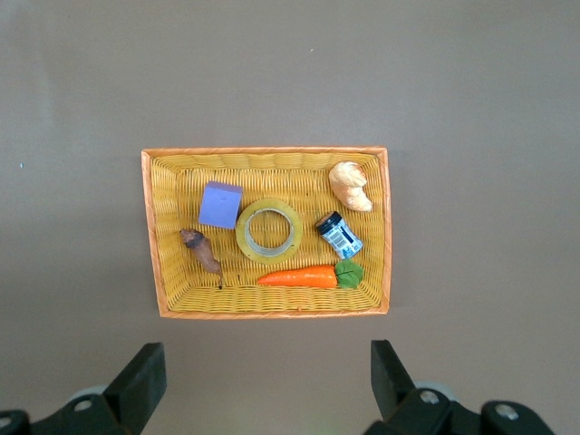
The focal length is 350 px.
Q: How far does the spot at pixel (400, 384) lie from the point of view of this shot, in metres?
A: 0.114 m
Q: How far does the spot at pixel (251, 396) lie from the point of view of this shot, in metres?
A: 0.681 m
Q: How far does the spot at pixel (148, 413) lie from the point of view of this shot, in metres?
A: 0.133 m
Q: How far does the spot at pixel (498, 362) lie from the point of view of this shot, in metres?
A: 0.683 m
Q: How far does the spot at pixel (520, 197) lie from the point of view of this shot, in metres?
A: 0.639 m
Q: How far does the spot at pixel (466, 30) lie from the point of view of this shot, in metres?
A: 0.598 m
